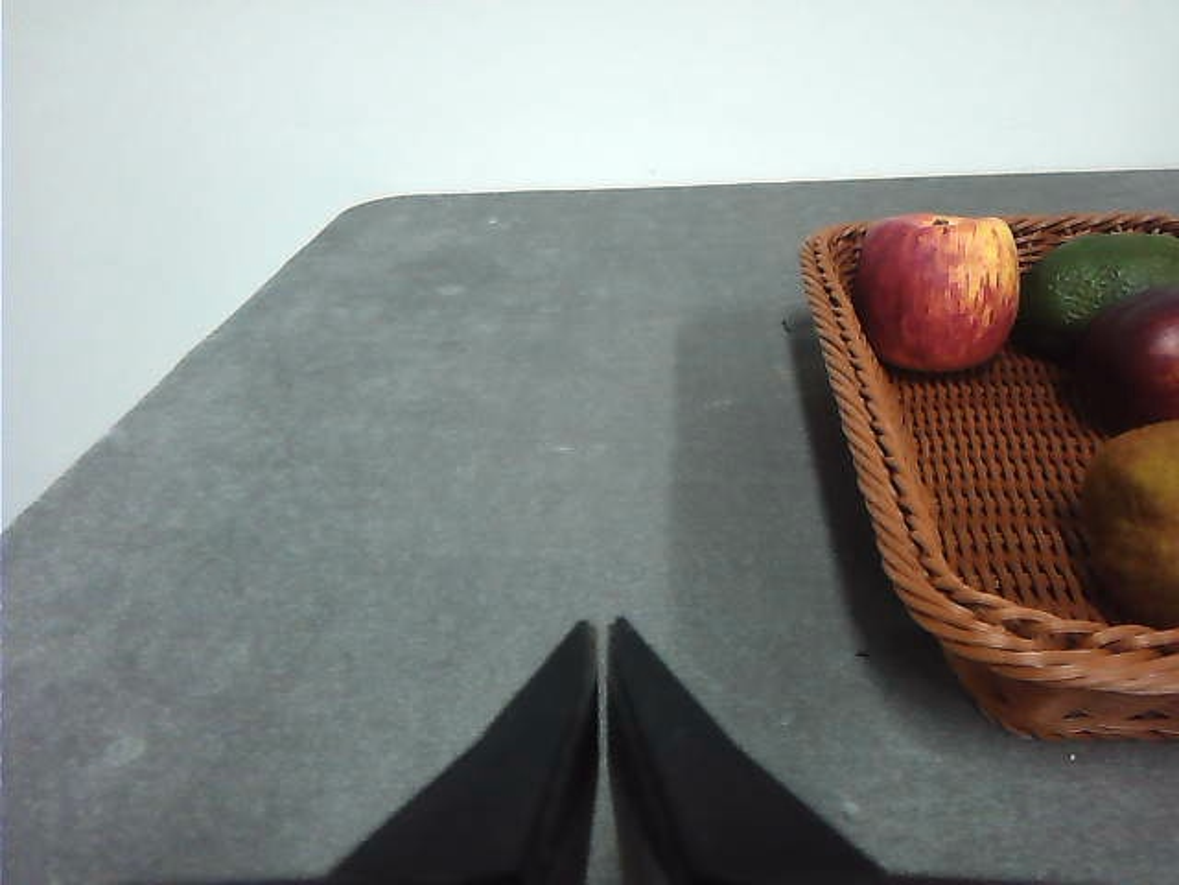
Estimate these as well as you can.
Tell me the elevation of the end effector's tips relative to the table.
About 4.4 inches.

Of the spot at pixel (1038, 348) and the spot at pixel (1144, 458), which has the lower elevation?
The spot at pixel (1038, 348).

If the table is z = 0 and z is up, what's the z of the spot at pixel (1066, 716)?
About 0.8 inches.

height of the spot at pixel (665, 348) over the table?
About 0.0 inches.

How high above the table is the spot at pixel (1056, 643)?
About 2.2 inches.

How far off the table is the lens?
About 8.0 inches.

